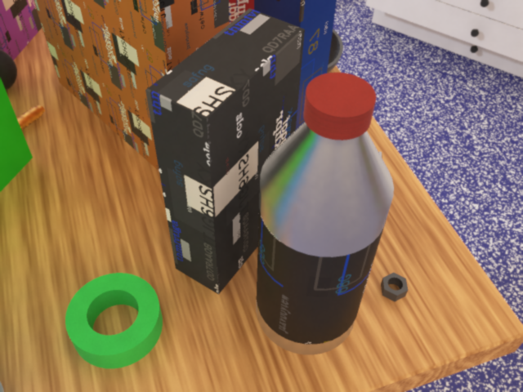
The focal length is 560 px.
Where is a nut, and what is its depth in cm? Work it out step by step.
Pixel: (395, 281)
Edges: (382, 281), (406, 293)
Size in pixels = √((406 - 382)² + (293 - 281)²) = 27 px
Real size ≈ 1.8 cm
Distance from the camera = focal length · real size / size in pixels = 560 · 1.8 / 27 = 37.3 cm
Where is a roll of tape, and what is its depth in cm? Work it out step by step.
Pixel: (104, 299)
Edges: (68, 332), (160, 309)
Size in pixels = √((160 - 68)² + (332 - 309)²) = 95 px
Real size ≈ 5.7 cm
Distance from the camera = focal length · real size / size in pixels = 560 · 5.7 / 95 = 33.6 cm
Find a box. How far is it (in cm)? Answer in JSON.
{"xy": [223, 140], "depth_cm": 28.7}
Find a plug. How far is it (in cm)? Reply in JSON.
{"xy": [30, 116], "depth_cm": 48.4}
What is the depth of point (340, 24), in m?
2.26
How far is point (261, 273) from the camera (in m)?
0.33
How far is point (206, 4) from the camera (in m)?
0.34
